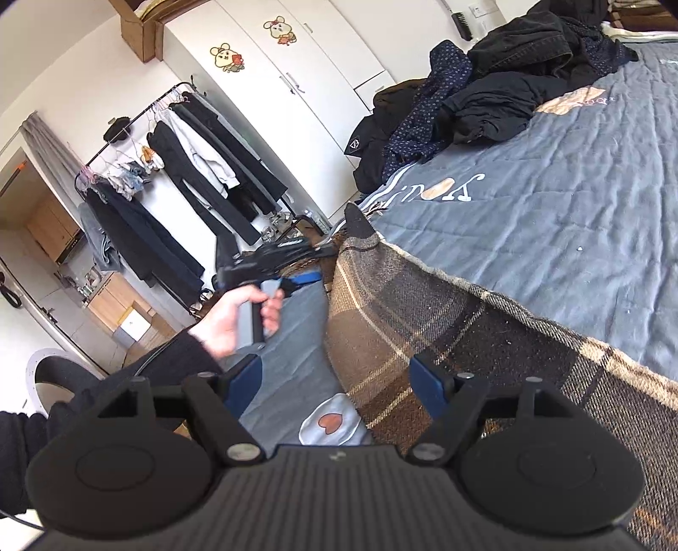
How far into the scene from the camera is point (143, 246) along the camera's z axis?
5.062 feet

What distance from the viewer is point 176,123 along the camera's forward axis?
1.491 m

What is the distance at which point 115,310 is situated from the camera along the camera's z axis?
2.838m

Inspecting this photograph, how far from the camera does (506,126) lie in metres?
0.468

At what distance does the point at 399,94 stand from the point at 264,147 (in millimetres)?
984

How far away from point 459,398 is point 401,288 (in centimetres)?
28.4

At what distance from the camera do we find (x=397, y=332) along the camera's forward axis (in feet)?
1.044

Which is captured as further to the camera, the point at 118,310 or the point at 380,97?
the point at 118,310

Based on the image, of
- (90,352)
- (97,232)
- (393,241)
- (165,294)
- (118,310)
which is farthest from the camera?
(118,310)

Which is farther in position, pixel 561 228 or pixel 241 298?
pixel 241 298

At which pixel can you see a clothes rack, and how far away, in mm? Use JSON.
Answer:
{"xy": [178, 170], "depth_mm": 1643}

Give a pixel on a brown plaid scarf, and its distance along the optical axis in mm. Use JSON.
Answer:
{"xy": [445, 322], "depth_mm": 287}

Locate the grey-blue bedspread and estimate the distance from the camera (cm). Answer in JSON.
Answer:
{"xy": [551, 204], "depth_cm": 30.4}

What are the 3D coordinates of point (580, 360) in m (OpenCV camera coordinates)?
(0.178, 0.054, 0.174)

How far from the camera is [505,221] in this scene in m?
0.342

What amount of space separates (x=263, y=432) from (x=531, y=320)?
1.013 ft

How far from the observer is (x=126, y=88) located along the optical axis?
160.3 cm

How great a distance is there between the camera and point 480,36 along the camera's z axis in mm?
1265

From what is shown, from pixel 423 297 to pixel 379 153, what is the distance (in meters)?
0.931

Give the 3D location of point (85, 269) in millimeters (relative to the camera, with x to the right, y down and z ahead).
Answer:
(-2902, -193, 2827)
